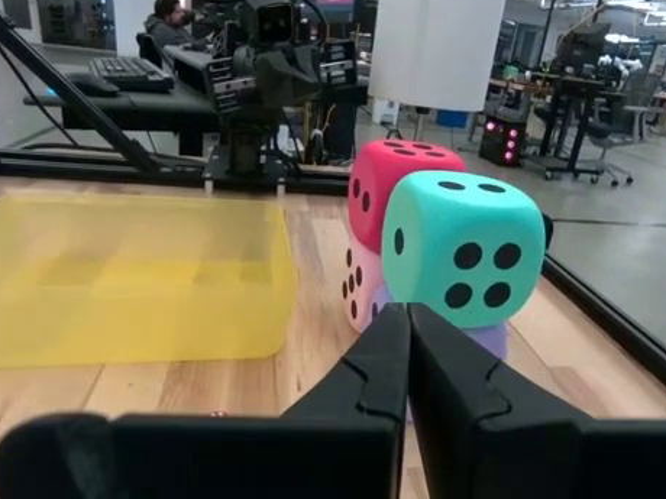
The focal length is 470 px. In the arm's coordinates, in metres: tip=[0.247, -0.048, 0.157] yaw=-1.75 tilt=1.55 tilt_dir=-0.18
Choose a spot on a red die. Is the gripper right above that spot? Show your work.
Red die: pixel (391, 158)
Where the gripper would land: below the image
Error right in the image ≈ 0.012 m
Error up in the image ≈ 0.248 m
Image right, in the arm's axes = (cos(yaw), sin(yaw)) = (cos(-1.75), sin(-1.75)) = (-0.178, -0.984)
Image up, in the arm's axes = (-sin(yaw), cos(yaw)) = (0.984, -0.178)
Move = error right × image right + error up × image up = 0.012 × (-0.178, -0.984) + 0.248 × (0.984, -0.178) = (0.242, -0.056) m
Goal = tip + move = (0.247, -0.048) + (0.242, -0.056) = (0.489, -0.104) m
Length of the move = √(0.242² + (-0.056)²) = 0.248 m
Lined up (within 0.02 m)? 0.248 ≥ 0.02, so no
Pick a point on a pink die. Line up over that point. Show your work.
Pink die: pixel (362, 282)
Where the gripper would land: below the image
Error right in the image ≈ 0.004 m
Error up in the image ≈ 0.242 m
Image right, in the arm's axes = (cos(yaw), sin(yaw)) = (cos(-1.75), sin(-1.75)) = (-0.178, -0.984)
Image up, in the arm's axes = (-sin(yaw), cos(yaw)) = (0.984, -0.178)
Move = error right × image right + error up × image up = 0.004 × (-0.178, -0.984) + 0.242 × (0.984, -0.178) = (0.237, -0.047) m
Goal = tip + move = (0.247, -0.048) + (0.237, -0.047) = (0.484, -0.095) m
Length of the move = √(0.237² + (-0.047)²) = 0.242 m
Lined up already (within 0.02 m)? 0.242 ≥ 0.02, so no
